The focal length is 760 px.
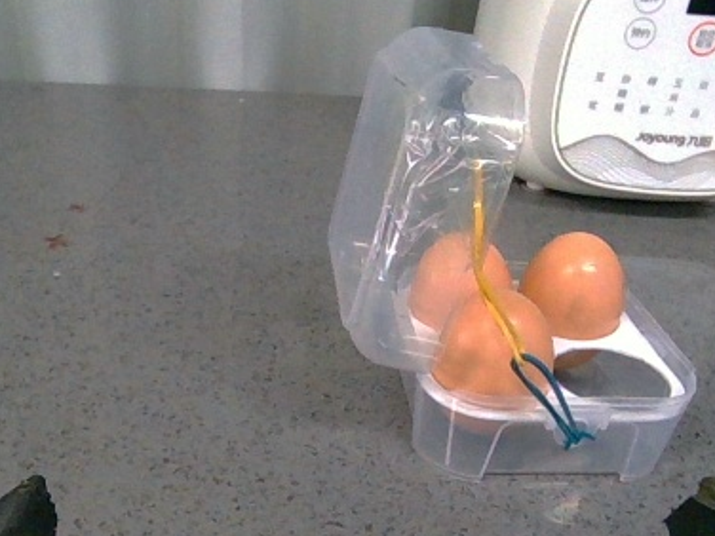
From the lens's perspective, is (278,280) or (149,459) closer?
(149,459)

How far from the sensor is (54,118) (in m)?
0.630

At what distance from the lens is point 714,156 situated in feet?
1.614

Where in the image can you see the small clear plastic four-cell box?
(525, 438)

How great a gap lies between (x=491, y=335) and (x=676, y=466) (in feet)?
0.319

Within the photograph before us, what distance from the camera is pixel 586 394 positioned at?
277 mm

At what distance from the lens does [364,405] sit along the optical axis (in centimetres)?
29.8

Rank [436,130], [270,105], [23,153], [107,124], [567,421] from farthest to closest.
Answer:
[270,105]
[107,124]
[23,153]
[567,421]
[436,130]

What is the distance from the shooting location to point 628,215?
0.518 metres

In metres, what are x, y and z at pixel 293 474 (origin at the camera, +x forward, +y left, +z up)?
(0.257, 0.022, -0.071)

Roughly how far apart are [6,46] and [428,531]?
65.1 cm

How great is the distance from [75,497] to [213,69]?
1.825 feet

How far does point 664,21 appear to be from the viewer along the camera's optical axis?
0.456 m

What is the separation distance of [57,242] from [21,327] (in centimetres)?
9.3

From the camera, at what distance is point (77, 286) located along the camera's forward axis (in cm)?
36.8

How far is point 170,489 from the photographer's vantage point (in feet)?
0.803

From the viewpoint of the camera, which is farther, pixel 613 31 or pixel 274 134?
pixel 274 134

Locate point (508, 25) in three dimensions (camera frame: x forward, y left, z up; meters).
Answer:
(0.514, -0.096, 0.154)
